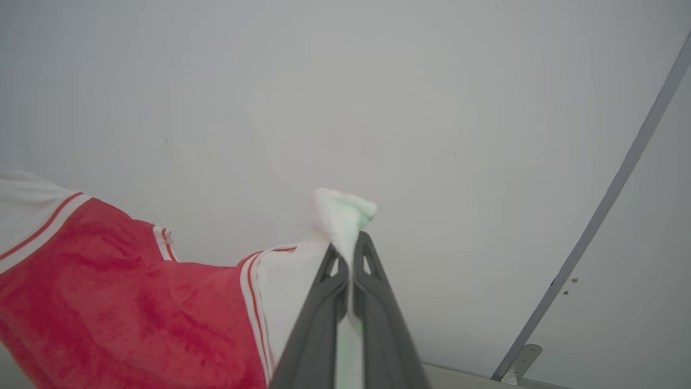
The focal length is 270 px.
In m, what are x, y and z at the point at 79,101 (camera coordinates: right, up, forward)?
(-0.503, 0.177, 0.491)

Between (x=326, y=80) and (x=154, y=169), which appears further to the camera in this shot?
(x=154, y=169)

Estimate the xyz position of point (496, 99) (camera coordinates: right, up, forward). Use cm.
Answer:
(20.0, 12.4, 34.4)

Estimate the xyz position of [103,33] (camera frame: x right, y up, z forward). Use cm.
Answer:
(-38.9, 26.2, 41.6)

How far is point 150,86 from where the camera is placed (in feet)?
1.457

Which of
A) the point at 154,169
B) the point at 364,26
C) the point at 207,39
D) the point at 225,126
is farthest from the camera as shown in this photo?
the point at 154,169

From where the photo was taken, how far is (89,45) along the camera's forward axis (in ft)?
1.414

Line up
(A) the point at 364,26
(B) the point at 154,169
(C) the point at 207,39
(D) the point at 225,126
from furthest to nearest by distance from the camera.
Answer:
(B) the point at 154,169 → (D) the point at 225,126 → (C) the point at 207,39 → (A) the point at 364,26

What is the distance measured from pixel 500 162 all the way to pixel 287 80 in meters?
0.332

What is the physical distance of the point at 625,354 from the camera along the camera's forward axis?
0.582 m

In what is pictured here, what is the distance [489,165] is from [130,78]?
1.965 ft

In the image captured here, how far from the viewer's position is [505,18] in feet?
0.982

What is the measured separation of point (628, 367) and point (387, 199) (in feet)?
2.479

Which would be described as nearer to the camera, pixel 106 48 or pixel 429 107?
pixel 429 107

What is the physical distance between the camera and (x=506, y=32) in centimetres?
30.5

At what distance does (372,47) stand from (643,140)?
1.218ft

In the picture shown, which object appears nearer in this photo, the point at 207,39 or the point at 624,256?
the point at 207,39

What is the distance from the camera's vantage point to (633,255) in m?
0.466

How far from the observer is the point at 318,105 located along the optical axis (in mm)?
400

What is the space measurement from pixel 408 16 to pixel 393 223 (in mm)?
313

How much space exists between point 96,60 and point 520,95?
0.667 metres

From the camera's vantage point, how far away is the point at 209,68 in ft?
1.342

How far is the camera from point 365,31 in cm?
34.1
